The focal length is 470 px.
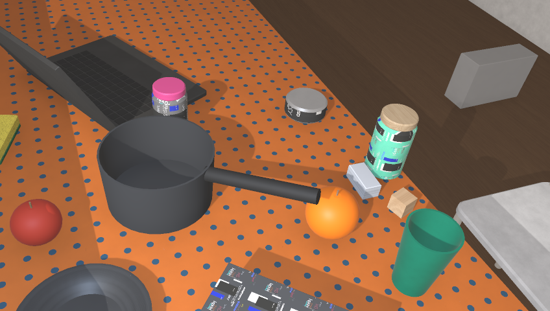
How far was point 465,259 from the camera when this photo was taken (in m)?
0.723

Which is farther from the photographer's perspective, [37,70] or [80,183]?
[37,70]

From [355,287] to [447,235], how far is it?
14.6 cm

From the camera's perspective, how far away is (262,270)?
671mm

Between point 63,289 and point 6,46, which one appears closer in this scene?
point 63,289

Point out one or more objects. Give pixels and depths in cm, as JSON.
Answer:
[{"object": "pot", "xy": [170, 164], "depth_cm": 80.9}, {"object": "jar", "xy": [392, 140], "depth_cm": 77.8}, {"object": "can", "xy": [305, 105], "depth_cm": 93.0}, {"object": "laptop", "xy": [99, 77], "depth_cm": 97.0}]

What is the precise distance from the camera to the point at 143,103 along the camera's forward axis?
918mm

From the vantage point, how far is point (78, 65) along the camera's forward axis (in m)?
0.997

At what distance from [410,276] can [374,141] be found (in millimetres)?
256

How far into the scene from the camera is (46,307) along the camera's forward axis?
0.587m

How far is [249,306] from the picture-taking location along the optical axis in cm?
55.8

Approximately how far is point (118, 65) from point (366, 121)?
1.771m

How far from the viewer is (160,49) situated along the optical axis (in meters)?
1.104

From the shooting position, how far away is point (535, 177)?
7.740 feet

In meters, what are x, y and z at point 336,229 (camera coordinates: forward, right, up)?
(0.681, 0.089, -0.106)

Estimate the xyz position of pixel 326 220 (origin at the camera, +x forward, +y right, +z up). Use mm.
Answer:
(679, 74, -94)

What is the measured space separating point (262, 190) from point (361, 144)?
32.8 centimetres

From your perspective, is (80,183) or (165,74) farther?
(165,74)
